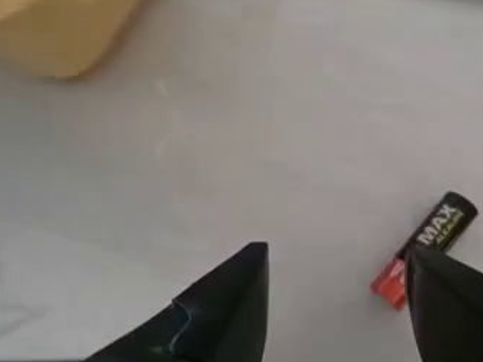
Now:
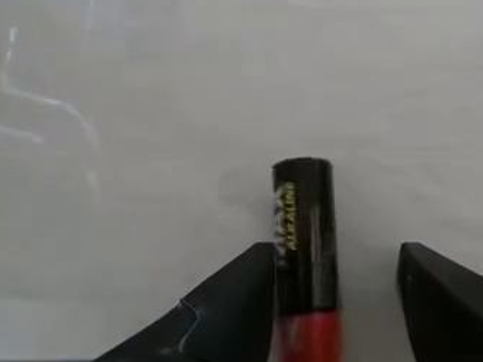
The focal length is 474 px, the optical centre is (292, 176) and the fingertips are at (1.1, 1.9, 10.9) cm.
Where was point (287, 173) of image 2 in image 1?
[455, 202]
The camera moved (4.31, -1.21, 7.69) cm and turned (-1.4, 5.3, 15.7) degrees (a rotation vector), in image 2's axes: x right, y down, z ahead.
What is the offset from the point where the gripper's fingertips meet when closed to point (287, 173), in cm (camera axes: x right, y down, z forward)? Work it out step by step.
In image 1: (455, 202)
Lens distortion: small
Corrected for the turn = (455, 202) rotated by (1.4, -5.3, -15.7) degrees = (407, 152)
Shift in x = 407 - 287 = 120 px
Pixels from centre = 407 - 292 = 115 px
Depth = (focal length * move right - pixels from centre * move ahead) / shift = (474 * 4.31 - 115 * 7.69) / 120 = (2042.94 - 884.35) / 120 = 1158.59 / 120 = 9.7 cm
Right of the camera = (x - centre x) * depth / focal length = (287 - 292) * 9.7 / 474 = -0.1 cm
Down from the camera = (y - centre y) * depth / focal length = (173 - 176) * 9.7 / 474 = -0.1 cm
From the fingertips = (right, down, depth) - fingertips = (-0.1, -0.1, 9.7) - (1.1, 1.9, 10.9) = (-1.2, -2.0, -1.2) cm
Between the fingers? no
